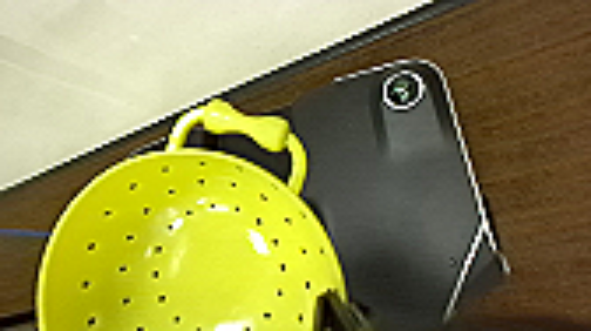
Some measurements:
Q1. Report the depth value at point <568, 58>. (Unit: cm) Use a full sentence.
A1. The camera is separated from point <568, 58> by 54.8 centimetres.

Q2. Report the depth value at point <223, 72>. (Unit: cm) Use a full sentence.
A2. The camera is separated from point <223, 72> by 84.7 centimetres.

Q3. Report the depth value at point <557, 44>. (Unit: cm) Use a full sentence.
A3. The camera is separated from point <557, 44> by 56.1 centimetres.

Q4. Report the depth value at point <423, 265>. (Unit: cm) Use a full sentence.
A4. The camera is separated from point <423, 265> by 37.7 centimetres.

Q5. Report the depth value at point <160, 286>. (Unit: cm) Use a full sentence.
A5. The camera is separated from point <160, 286> by 15.5 centimetres.

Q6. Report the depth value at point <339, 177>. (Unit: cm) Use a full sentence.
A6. The camera is separated from point <339, 177> by 45.5 centimetres.

